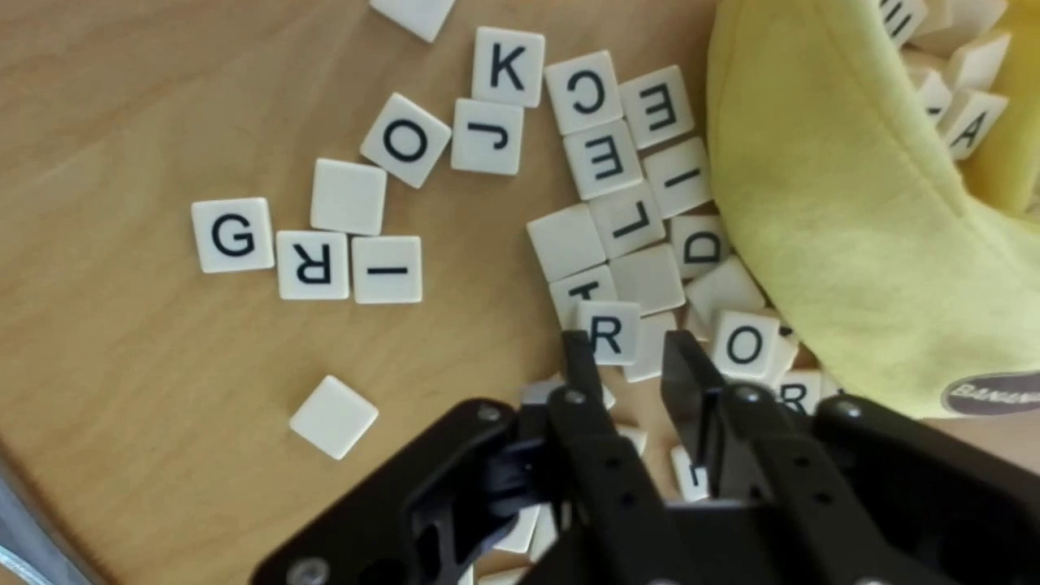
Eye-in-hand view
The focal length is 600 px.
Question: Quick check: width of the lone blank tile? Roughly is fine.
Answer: 19 mm

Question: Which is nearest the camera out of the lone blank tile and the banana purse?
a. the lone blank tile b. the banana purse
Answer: b. the banana purse

